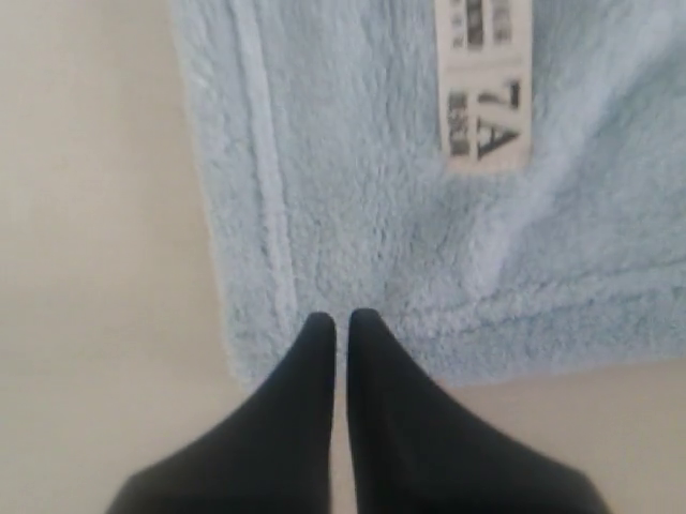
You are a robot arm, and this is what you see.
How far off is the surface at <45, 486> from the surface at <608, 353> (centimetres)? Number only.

19.0

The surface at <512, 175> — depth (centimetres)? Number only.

13.0

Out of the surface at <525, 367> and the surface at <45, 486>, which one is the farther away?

surface at <45, 486>

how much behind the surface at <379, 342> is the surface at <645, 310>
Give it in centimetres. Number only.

3.7

